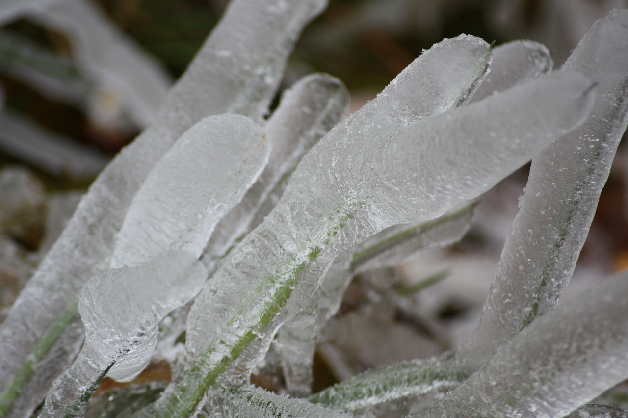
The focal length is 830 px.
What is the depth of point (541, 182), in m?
0.118
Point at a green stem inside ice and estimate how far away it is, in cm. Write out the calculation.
Position in the image: (247, 336)
Edges: (164, 417), (358, 204)
Size in pixels = √((358 - 164)² + (417 - 204)²) = 288 px
Physical size ≈ 4.2 cm
Depth = focal length · physical size / size in pixels = 830 · 4.2 / 288 = 12.1 cm
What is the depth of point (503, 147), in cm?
9.7
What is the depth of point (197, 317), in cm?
12.2
